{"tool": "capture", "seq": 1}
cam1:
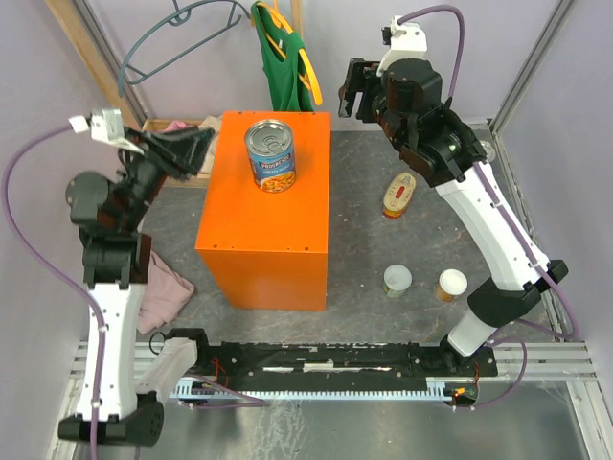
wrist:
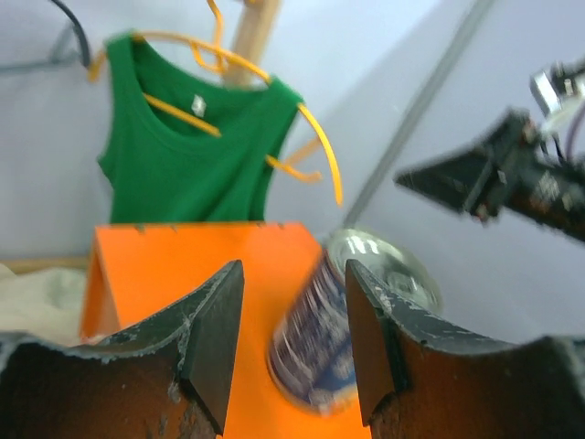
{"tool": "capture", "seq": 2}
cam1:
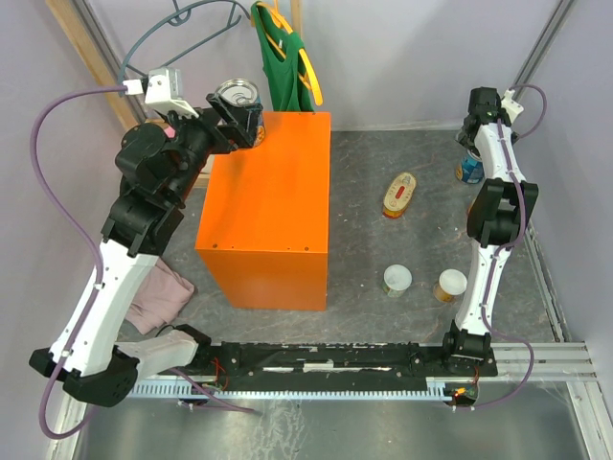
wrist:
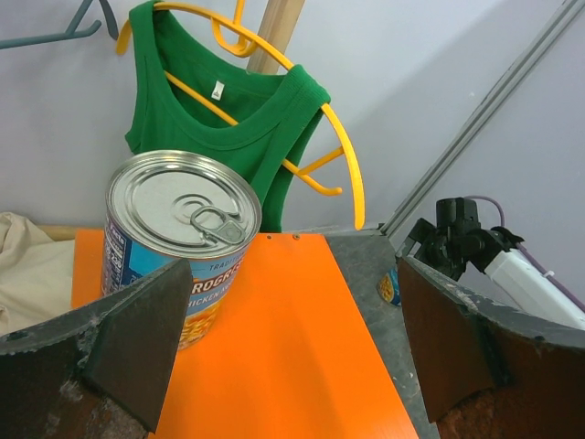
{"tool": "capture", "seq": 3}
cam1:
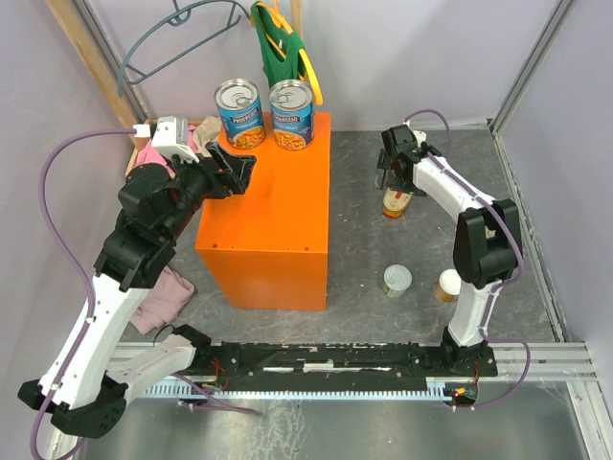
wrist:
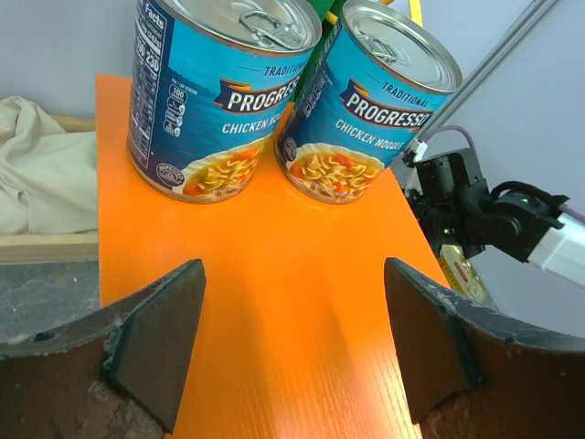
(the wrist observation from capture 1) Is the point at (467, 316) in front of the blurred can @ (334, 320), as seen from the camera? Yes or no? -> No
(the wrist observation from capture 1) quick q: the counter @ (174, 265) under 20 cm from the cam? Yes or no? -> No
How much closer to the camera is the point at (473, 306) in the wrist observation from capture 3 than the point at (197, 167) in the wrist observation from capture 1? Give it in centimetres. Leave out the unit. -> 35.1
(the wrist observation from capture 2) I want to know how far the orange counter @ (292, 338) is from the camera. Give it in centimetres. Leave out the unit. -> 29.4
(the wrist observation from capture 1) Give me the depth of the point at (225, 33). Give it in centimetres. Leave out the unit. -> 52.7
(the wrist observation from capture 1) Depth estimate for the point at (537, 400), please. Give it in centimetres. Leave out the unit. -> 3.5
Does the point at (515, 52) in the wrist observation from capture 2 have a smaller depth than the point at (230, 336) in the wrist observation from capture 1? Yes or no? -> No
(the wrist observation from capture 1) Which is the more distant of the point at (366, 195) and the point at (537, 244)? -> point at (366, 195)
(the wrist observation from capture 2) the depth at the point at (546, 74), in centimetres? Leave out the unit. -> 73.8
